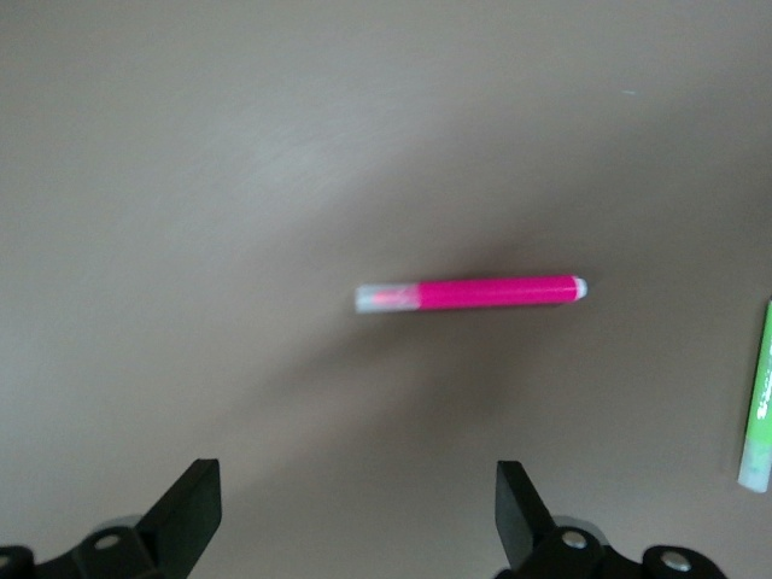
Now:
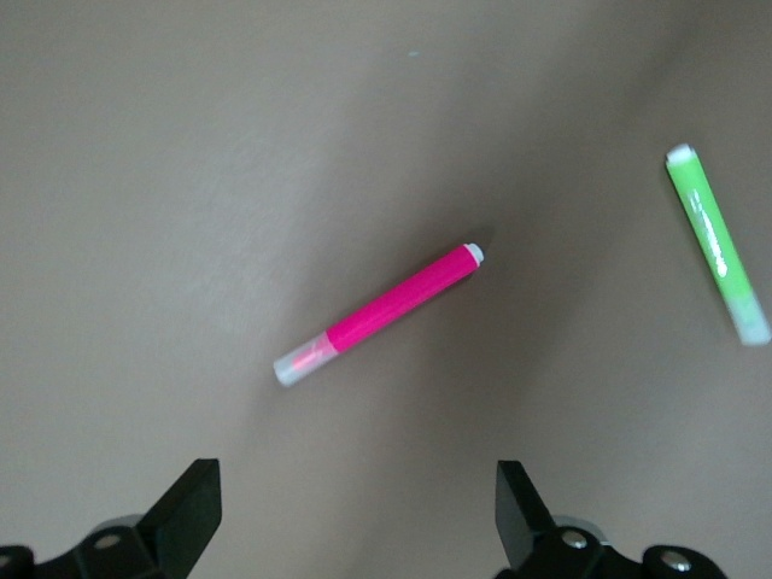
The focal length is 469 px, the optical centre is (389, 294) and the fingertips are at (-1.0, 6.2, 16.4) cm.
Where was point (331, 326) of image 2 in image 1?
[422, 282]
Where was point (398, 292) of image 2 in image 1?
[494, 285]
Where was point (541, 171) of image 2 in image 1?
[668, 251]
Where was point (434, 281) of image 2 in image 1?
[533, 293]
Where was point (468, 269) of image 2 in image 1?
[567, 298]
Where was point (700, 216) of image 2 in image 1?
[770, 360]
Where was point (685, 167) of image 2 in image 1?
out of view
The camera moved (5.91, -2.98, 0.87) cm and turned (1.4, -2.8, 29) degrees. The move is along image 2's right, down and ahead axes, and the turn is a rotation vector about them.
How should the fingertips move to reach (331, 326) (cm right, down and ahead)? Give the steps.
In image 1: (422, 282)
Lens distortion: small
With the camera's turn undone = (422, 282) rotated by (-1.4, 2.8, -29) degrees = (437, 273)
Disparity in x = 437 - 331 = 106 px
Pixels from centre = 437 - 389 = 48 px
Depth = (focal length × move right - pixels from centre × move ahead) / disparity = (469 × 5.91 - 48 × 0.87) / 106 = (2771.79 - 41.76) / 106 = 2730.03 / 106 = 25.8 cm
Right of the camera = (x - centre x) × depth / focal length = (331 - 389) × 25.8 / 469 = -3.2 cm
Down from the camera = (y - centre y) × depth / focal length = (326 - 294) × 25.8 / 469 = 1.8 cm
From the fingertips = (right, down, depth) - fingertips = (-3.2, 1.8, 25.8) - (-1.0, 6.2, 16.4) = (-2.2, -4.4, 9.4) cm
Between the fingers? no
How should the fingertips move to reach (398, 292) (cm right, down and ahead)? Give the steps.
In image 1: (494, 285)
Lens distortion: small
With the camera's turn undone = (494, 285) rotated by (-1.4, 2.8, -29) degrees = (502, 240)
Disparity in x = 502 - 398 = 104 px
Pixels from centre = 502 - 389 = 113 px
Depth = (focal length × move right - pixels from centre × move ahead) / disparity = (469 × 5.91 - 113 × 0.87) / 104 = (2771.79 - 98.31) / 104 = 2673.48 / 104 = 25.7 cm
Right of the camera = (x - centre x) × depth / focal length = (398 - 389) × 25.7 / 469 = 0.5 cm
Down from the camera = (y - centre y) × depth / focal length = (292 - 294) × 25.7 / 469 = -0.1 cm
From the fingertips = (right, down, depth) - fingertips = (0.5, -0.1, 25.7) - (-1.0, 6.2, 16.4) = (1.5, -6.3, 9.3) cm
Between the fingers? no
